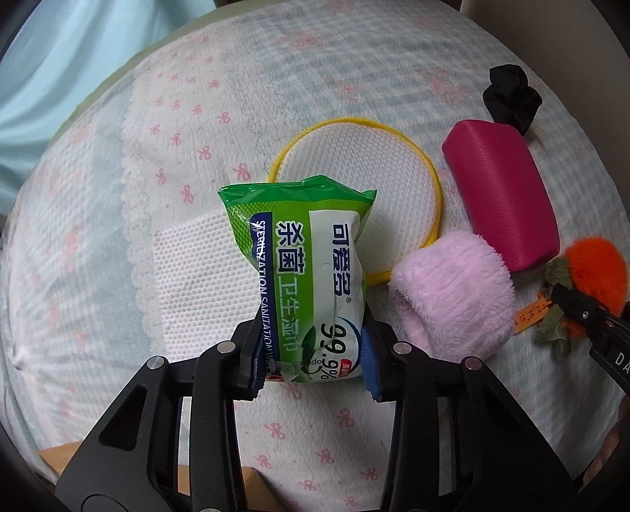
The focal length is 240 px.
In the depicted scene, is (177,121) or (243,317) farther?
(177,121)

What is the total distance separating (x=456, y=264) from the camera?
0.09m

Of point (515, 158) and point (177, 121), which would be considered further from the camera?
point (177, 121)

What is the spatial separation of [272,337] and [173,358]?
115mm

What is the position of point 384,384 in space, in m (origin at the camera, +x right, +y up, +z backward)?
(0.022, -0.047, -0.066)

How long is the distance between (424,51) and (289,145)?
0.20 metres

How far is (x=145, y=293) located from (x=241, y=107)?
0.17 m

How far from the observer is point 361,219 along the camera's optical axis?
0.327 ft

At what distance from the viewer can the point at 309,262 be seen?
0.09 meters

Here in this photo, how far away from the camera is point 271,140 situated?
169 mm

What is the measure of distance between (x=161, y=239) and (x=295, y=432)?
0.558 ft

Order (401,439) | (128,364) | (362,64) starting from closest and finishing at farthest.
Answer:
(401,439)
(128,364)
(362,64)

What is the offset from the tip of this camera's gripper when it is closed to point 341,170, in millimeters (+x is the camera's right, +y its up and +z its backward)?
(16, 77, -10)

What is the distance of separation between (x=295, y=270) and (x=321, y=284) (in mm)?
11

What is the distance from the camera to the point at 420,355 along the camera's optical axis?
7.3cm

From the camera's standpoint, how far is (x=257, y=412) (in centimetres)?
12.9

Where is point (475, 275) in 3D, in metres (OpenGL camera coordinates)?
(0.067, -0.015, -0.085)

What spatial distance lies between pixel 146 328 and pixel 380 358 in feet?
0.57

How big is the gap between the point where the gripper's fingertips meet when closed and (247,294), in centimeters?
4.5

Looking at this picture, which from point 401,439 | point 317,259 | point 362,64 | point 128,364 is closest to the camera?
point 401,439

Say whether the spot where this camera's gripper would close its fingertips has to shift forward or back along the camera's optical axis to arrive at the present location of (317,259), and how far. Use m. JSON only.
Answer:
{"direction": "back", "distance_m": 0.041}

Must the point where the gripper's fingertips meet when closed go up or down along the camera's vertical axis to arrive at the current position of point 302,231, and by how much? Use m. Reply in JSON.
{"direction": "up", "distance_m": 0.038}

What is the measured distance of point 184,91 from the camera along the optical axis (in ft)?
0.64

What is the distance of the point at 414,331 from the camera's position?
0.12m

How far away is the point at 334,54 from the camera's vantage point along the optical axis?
186 millimetres

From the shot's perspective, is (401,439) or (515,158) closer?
(401,439)

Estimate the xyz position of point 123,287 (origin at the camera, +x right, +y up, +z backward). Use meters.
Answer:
(-0.164, -0.040, -0.156)
